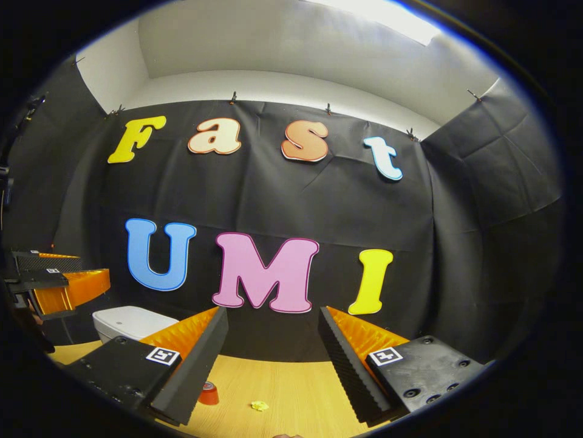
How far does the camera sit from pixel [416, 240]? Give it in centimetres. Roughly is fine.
75cm.
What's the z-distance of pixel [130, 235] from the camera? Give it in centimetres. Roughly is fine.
57cm.
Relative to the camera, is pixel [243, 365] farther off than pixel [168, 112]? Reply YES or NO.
NO.
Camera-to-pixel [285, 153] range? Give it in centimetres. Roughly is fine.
80cm.
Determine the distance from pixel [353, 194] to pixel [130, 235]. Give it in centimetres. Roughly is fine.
92cm.
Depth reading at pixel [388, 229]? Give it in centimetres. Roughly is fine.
74cm.
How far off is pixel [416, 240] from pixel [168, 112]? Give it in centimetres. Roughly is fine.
138cm.
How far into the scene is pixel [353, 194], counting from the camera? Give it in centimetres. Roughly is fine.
77cm.
